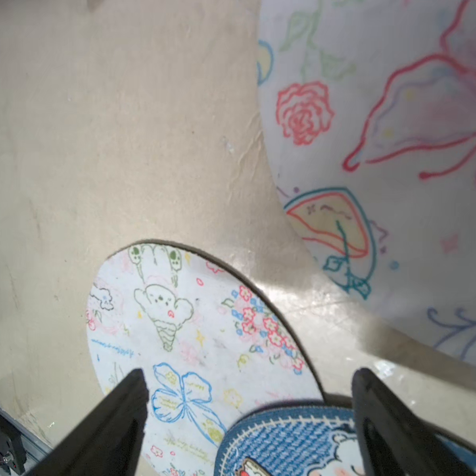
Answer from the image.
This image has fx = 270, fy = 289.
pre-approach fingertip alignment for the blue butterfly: left by 4.5 cm; down by 7.5 cm
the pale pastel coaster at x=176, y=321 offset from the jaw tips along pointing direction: 5.2 cm
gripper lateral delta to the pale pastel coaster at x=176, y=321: left by 4.2 cm
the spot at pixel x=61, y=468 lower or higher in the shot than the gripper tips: lower
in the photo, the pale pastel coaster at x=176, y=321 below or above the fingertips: above
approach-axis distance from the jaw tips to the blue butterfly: 4.5 cm
